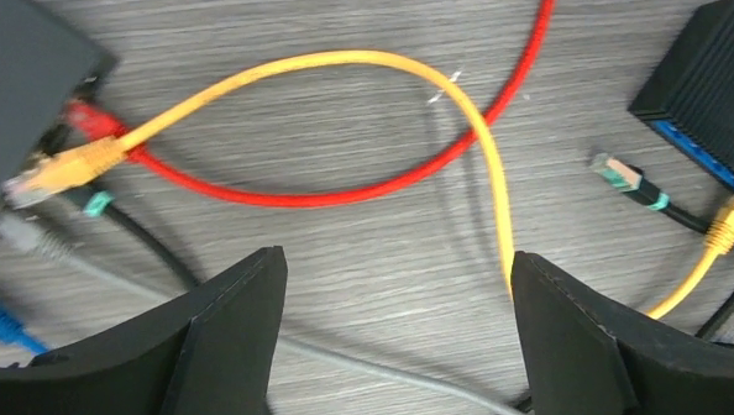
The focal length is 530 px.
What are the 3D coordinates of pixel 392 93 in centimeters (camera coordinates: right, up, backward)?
(1.3, 5.6, -26.0)

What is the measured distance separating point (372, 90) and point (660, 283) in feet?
0.61

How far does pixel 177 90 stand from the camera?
255mm

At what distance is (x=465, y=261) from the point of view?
27.4cm

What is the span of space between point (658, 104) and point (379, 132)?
13.4 centimetres

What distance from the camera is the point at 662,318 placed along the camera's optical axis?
0.933 feet

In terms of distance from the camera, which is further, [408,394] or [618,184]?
[408,394]

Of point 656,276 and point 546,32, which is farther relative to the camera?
point 656,276

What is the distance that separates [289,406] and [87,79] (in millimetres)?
182

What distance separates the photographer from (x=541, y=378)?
0.12 m

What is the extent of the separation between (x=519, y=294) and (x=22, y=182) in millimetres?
198

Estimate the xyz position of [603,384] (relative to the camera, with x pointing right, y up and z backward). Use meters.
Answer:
(0.037, -0.028, -0.081)

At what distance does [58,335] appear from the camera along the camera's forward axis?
0.27 m

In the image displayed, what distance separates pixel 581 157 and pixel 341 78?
0.13 meters

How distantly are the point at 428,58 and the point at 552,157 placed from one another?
8.2 centimetres

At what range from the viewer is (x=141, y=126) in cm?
23.9

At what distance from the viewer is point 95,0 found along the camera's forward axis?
0.25 metres

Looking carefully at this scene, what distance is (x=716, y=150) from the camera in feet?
0.80

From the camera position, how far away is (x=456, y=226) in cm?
27.1

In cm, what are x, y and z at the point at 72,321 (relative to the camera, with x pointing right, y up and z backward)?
(-14.2, -5.5, -26.9)

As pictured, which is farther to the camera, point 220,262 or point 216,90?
point 220,262
